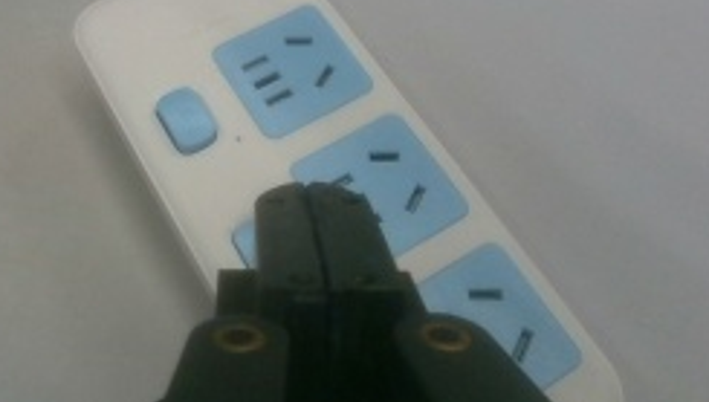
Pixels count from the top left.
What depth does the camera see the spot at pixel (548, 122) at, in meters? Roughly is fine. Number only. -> 0.21
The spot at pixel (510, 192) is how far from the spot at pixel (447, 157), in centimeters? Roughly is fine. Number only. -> 4
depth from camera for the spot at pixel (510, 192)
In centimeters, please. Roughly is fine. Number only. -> 20
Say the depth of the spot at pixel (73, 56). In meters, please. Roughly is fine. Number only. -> 0.20
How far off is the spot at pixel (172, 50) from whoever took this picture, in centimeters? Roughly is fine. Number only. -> 17
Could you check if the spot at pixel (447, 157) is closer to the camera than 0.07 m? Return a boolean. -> False
